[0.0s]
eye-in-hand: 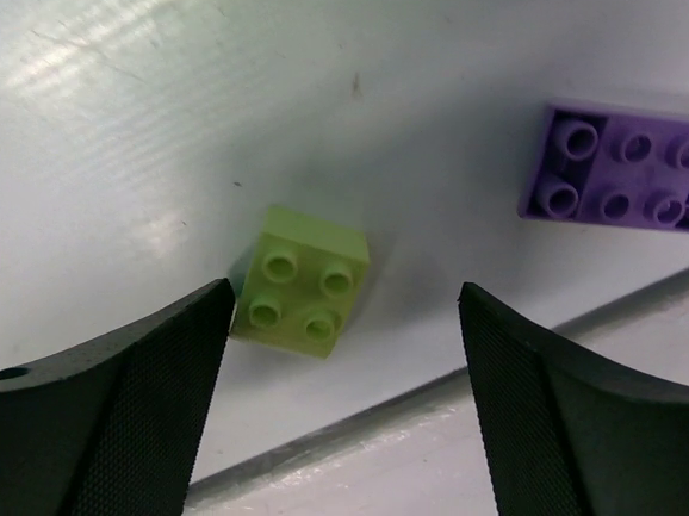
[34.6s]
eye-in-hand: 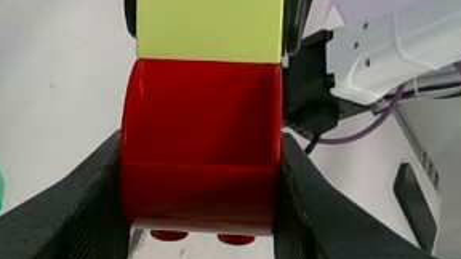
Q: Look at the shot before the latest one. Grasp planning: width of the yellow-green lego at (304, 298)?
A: 31mm wide.
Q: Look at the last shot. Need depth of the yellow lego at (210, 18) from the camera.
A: Somewhere near 130mm.
